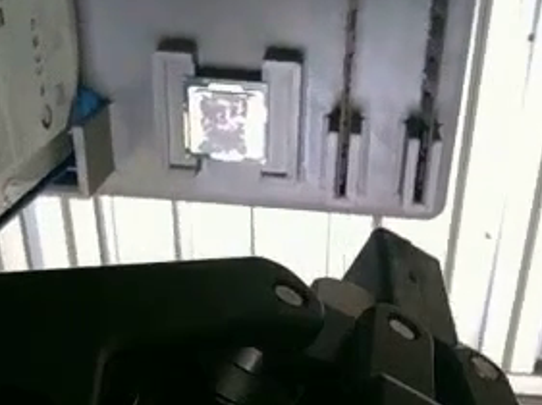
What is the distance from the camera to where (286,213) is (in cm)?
38.6

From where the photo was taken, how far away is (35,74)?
12.32 inches

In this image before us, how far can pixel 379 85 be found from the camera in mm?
345

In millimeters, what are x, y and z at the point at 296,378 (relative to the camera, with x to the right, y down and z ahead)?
(4, 25, 107)

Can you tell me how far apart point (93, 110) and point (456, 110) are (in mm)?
161

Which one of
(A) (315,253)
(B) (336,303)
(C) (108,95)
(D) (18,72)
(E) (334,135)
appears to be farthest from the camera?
(A) (315,253)

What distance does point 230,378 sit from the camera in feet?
0.336

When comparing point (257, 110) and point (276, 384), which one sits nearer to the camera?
point (276, 384)

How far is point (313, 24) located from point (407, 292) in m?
0.224

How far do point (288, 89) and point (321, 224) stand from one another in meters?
0.075

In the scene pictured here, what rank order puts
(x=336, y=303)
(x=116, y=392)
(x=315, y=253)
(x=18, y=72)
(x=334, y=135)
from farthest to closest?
(x=315, y=253), (x=334, y=135), (x=18, y=72), (x=336, y=303), (x=116, y=392)

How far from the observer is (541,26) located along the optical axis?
0.335m

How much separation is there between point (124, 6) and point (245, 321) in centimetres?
27.2

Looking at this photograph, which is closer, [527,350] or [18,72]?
[18,72]

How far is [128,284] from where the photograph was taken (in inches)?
3.83

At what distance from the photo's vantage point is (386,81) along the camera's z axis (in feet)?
1.129

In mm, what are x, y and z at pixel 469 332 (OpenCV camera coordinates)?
(108, 71, 402)

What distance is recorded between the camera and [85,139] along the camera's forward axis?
33.8 cm

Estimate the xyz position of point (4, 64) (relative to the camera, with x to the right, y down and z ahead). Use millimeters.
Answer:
(-92, -47, 289)

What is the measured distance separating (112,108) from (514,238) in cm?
20.3

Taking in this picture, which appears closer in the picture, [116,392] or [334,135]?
[116,392]

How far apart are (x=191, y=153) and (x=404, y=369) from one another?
26.9cm

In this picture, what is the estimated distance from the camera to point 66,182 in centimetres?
34.6
